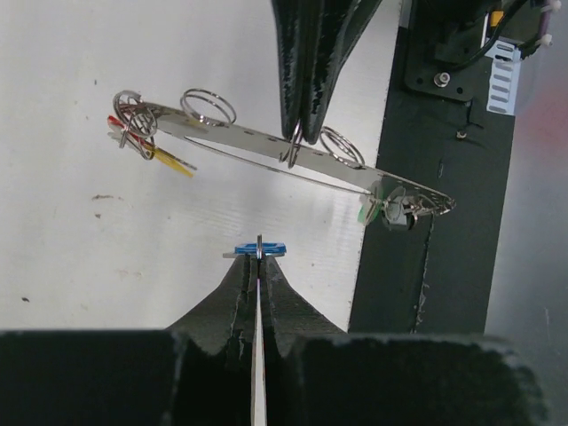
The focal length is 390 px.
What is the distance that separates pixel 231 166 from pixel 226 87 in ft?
0.234

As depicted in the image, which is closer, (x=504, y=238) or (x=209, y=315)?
(x=209, y=315)

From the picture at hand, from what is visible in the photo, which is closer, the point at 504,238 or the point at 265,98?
the point at 265,98

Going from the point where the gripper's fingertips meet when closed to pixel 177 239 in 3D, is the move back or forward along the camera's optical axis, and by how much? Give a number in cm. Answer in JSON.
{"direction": "forward", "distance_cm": 18.1}

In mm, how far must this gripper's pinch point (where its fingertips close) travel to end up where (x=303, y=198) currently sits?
203

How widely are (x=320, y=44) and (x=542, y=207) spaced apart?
0.362 m

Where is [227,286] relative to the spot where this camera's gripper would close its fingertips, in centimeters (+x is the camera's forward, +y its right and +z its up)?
(-4.1, -0.6, -0.1)

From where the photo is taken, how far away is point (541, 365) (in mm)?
369

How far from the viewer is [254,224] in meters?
0.339

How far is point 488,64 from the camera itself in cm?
38.0

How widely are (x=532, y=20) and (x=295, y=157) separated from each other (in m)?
0.375

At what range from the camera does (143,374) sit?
3.1cm

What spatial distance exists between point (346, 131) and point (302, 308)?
0.287m

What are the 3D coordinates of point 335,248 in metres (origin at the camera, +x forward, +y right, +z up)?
(0.348, 0.046, -0.032)

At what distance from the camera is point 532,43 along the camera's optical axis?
1.277 feet

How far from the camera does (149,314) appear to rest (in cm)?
32.2

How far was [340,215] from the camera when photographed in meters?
0.351

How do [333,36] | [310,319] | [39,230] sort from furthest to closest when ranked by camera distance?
[39,230]
[333,36]
[310,319]

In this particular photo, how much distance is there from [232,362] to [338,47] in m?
0.097

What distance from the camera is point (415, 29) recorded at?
36.8 cm

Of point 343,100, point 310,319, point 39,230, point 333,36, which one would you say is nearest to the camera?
point 310,319

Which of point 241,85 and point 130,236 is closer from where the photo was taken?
point 130,236

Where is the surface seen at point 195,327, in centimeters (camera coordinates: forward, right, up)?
(7.7, -1.8, -2.3)

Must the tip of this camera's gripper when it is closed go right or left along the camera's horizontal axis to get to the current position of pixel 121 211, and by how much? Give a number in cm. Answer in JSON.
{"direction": "left", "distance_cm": 13.1}

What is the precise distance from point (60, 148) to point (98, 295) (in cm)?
13.0

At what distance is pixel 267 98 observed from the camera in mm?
348

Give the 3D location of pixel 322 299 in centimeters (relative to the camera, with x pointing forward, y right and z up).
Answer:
(34.4, 3.4, -7.7)
